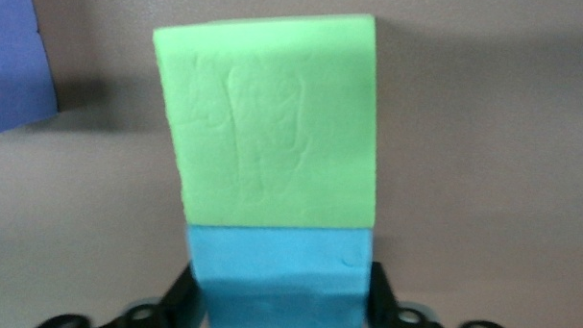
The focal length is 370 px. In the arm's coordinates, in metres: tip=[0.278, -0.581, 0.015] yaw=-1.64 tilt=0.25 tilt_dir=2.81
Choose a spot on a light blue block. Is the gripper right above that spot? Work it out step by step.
Light blue block: pixel (278, 297)
Where the gripper would land: (286, 288)
Gap right in the picture ≈ 0.002 m
Gap up in the picture ≈ 0.025 m (as if seen from straight overhead; perspective puts the point's pixel below the landing spot)
Picture right, in the arm's axes = (cos(yaw), sin(yaw)) = (cos(-1.64), sin(-1.64)) = (-0.069, -0.998)
Picture up, in the arm's axes = (-sin(yaw), cos(yaw)) = (0.998, -0.069)
Move = gap right × picture right + gap up × picture up = 0.002 × (-0.069, -0.998) + 0.025 × (0.998, -0.069) = (0.025, -0.004) m
Target = tip + move = (0.278, -0.581) + (0.025, -0.004) = (0.303, -0.585) m
Distance to move = √(0.025² + (-0.004)²) = 0.025 m
Lined up (within 0.02 m)? 0.025 ≥ 0.02, so no
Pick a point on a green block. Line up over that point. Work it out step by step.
Green block: pixel (268, 119)
Where the gripper would land: (286, 288)
Gap right in the picture ≈ 0.003 m
Gap up in the picture ≈ 0.086 m
Picture right, in the arm's axes = (cos(yaw), sin(yaw)) = (cos(-1.64), sin(-1.64)) = (-0.069, -0.998)
Picture up, in the arm's axes = (-sin(yaw), cos(yaw)) = (0.998, -0.069)
Move = gap right × picture right + gap up × picture up = 0.003 × (-0.069, -0.998) + 0.086 × (0.998, -0.069) = (0.086, -0.009) m
Target = tip + move = (0.278, -0.581) + (0.086, -0.009) = (0.364, -0.590) m
Distance to move = √(0.086² + (-0.009)²) = 0.086 m
Lined up to begin with (within 0.02 m)? 0.086 ≥ 0.02, so no
